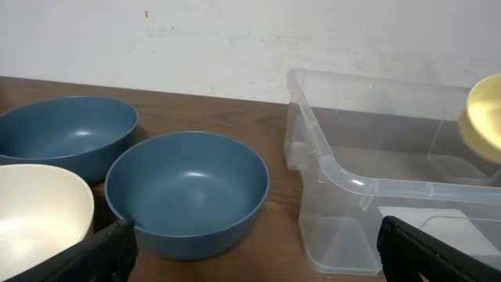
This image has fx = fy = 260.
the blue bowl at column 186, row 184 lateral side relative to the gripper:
left
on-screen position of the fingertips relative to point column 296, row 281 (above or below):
above
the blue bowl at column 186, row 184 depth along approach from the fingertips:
21.1 centimetres
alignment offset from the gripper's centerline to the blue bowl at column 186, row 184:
8.9 centimetres to the left and 13.0 centimetres down
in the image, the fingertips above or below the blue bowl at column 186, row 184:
below
